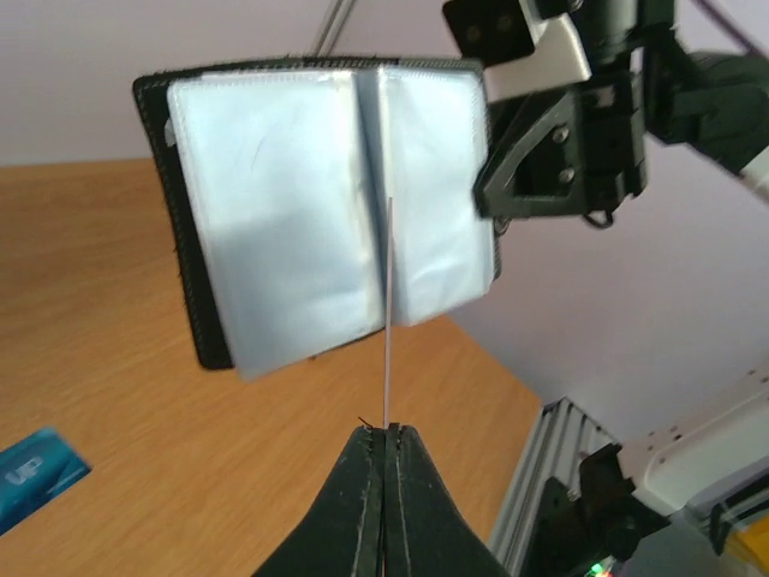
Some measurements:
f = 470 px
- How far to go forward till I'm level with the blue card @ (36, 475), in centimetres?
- 17.7 centimetres
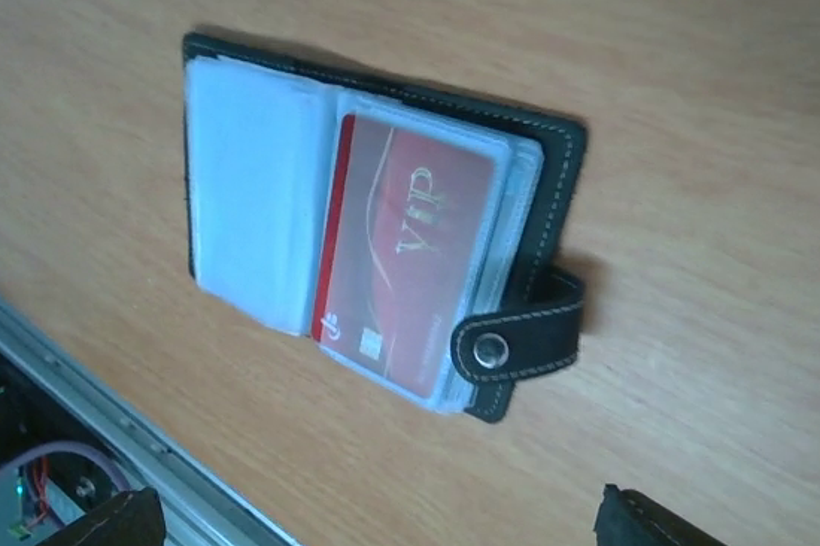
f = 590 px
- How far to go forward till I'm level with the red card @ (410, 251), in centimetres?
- 10.7 centimetres
